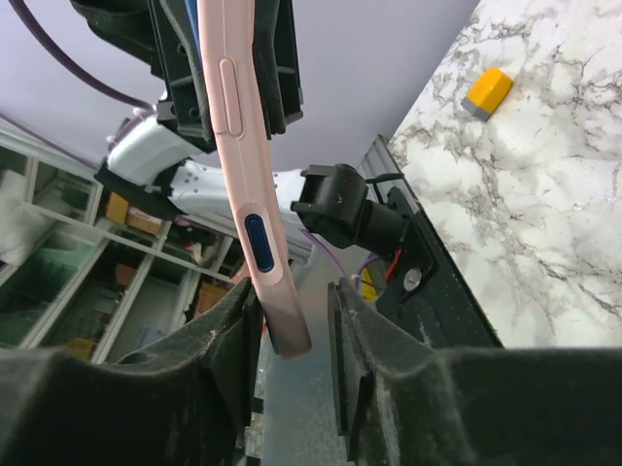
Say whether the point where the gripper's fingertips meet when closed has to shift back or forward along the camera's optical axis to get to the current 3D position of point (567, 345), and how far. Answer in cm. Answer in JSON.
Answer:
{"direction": "forward", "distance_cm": 11.2}

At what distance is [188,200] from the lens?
0.507 meters

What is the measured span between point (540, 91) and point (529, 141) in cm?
5.6

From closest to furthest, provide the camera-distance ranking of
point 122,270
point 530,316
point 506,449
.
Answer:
point 506,449 → point 530,316 → point 122,270

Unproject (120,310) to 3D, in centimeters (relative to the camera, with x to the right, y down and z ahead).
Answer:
(-113.3, 43.7, 222.0)

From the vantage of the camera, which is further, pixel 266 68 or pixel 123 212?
pixel 123 212

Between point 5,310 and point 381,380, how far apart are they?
2570mm

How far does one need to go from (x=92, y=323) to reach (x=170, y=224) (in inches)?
28.63

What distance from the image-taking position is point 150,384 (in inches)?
1.99

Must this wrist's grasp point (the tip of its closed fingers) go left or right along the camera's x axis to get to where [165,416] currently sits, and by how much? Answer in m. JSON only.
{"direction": "left", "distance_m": 0.016}

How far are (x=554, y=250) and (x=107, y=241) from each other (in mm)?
2683

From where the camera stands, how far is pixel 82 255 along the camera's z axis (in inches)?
94.79

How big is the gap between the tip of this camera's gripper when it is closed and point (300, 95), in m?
0.113

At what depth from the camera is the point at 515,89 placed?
41.4 cm

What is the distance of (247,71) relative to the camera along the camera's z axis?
0.308ft

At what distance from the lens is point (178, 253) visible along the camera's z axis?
2.547 metres

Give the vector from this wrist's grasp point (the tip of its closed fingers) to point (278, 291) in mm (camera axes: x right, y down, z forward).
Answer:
(-5, -2, -29)

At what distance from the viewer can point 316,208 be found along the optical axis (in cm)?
44.4

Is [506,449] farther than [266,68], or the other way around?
[266,68]

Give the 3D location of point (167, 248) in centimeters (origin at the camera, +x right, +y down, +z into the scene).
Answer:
(-97.2, 8.1, 252.3)

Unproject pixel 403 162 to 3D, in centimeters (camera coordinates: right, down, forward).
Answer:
(14.1, -11.5, 59.7)

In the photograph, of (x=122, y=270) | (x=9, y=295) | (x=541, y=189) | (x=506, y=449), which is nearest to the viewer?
(x=506, y=449)

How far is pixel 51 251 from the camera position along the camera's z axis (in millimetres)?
2344

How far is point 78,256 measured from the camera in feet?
7.851

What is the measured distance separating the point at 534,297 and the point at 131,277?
103.04 inches

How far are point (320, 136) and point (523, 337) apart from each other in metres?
0.542

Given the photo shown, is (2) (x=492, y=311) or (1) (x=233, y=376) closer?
(1) (x=233, y=376)
